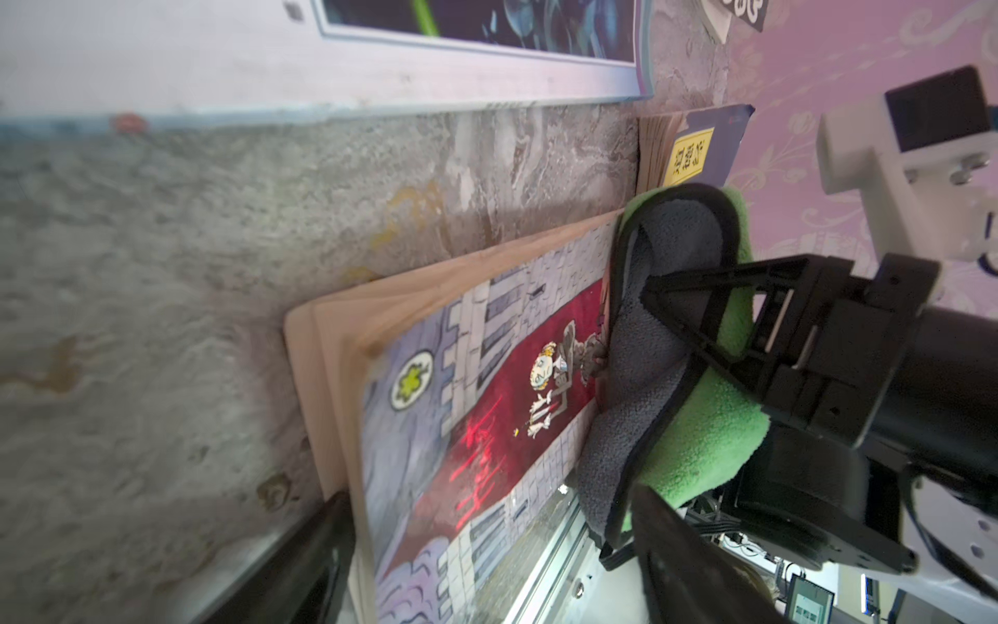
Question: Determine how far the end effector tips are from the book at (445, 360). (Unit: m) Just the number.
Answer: 0.039

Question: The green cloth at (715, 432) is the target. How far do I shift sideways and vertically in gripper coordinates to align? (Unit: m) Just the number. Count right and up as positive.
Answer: 0.113, -0.047

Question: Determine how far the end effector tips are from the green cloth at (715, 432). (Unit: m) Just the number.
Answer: 0.141

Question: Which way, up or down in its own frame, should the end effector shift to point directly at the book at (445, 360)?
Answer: up

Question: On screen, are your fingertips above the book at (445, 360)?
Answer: no

